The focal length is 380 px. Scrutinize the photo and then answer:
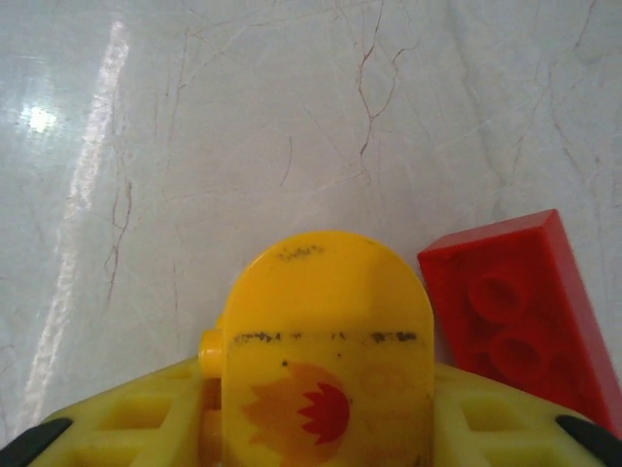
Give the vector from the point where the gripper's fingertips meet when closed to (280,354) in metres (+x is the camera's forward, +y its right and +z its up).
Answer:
(-0.025, -0.006, 0.014)

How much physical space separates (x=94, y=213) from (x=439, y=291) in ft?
0.313

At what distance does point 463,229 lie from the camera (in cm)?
11.8

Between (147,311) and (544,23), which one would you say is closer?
(147,311)

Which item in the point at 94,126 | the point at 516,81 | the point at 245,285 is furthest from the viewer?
the point at 516,81

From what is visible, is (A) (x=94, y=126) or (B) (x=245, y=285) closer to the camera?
(B) (x=245, y=285)

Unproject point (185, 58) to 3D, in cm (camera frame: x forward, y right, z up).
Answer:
(10.6, -3.4, 4.9)

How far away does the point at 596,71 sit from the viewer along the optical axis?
0.417 ft

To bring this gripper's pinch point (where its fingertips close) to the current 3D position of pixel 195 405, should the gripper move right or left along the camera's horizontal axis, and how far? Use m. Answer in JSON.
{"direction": "left", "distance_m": 0.022}

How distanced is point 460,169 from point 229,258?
0.246 ft

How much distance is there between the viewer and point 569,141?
0.125 m

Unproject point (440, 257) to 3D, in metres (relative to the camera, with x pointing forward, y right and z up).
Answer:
(0.101, 0.036, -0.006)

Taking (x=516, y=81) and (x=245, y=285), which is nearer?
(x=245, y=285)

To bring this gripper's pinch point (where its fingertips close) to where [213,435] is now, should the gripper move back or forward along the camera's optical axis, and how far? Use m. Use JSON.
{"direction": "back", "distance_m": 0.018}

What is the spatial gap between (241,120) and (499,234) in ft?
0.243

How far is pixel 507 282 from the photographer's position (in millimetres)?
93

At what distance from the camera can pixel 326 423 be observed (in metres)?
0.067

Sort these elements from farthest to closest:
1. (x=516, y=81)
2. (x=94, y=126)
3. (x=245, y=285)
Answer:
(x=516, y=81) → (x=94, y=126) → (x=245, y=285)

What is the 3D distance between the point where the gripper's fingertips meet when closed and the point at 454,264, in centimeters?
4.7

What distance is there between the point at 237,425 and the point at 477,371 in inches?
2.72

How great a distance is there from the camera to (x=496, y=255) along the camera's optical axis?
93 mm

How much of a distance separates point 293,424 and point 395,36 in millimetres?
110

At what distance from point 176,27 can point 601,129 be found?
0.139 meters

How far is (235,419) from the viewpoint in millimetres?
67

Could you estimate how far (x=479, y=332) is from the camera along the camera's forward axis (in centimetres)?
10.1

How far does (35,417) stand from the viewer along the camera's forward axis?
0.098 meters

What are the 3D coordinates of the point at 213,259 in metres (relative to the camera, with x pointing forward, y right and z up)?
(0.106, -0.026, -0.007)
